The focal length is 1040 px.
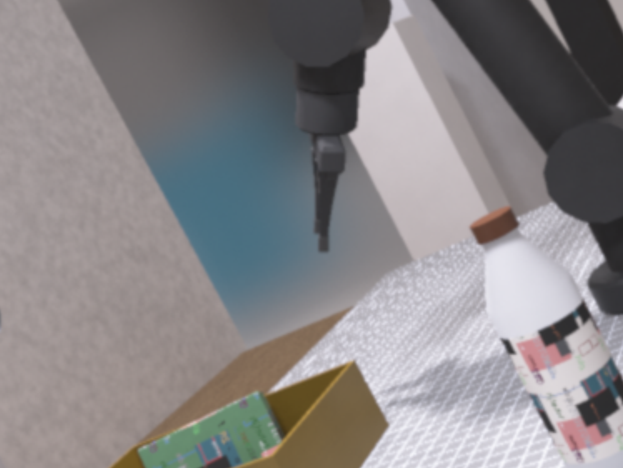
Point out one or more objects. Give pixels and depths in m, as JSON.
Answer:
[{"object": "bottle", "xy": [560, 355], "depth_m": 0.666}, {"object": "box", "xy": [214, 443], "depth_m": 0.976}]

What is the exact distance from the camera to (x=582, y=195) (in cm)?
96.2

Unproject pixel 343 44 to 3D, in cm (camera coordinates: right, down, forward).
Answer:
(3.0, -17.5, 96.9)

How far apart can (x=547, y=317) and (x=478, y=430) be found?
0.808 feet

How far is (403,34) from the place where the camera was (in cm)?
260.1

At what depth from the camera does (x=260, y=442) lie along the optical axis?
0.975 m

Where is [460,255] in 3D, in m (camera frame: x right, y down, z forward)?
(0.240, 0.035, 1.677)

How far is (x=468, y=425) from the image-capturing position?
35.63 inches

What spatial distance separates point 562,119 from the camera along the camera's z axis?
3.165 feet

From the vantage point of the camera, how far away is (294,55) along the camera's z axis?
3.241 ft

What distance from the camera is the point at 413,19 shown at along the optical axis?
270.3cm

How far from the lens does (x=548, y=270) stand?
67.1 cm
